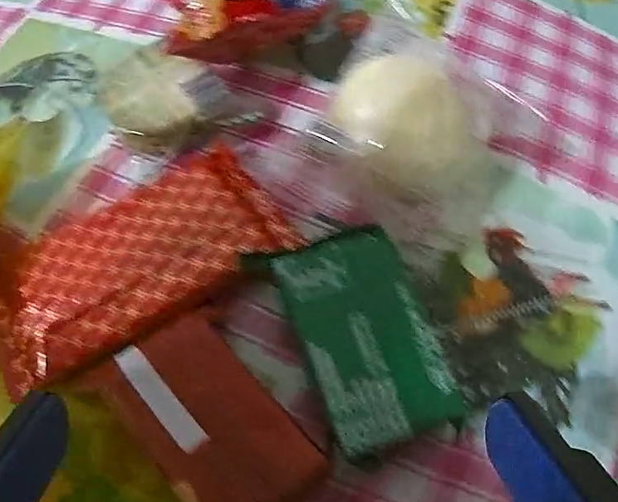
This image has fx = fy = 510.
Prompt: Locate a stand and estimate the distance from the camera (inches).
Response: I can't tell, because I don't see any stand.

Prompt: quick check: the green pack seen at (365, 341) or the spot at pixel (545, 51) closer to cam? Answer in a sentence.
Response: Looking at the green pack seen at (365, 341) and the spot at pixel (545, 51), what sits nearer the lens is the green pack seen at (365, 341).

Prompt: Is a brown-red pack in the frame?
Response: Yes

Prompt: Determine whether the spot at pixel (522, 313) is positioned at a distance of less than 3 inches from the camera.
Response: No

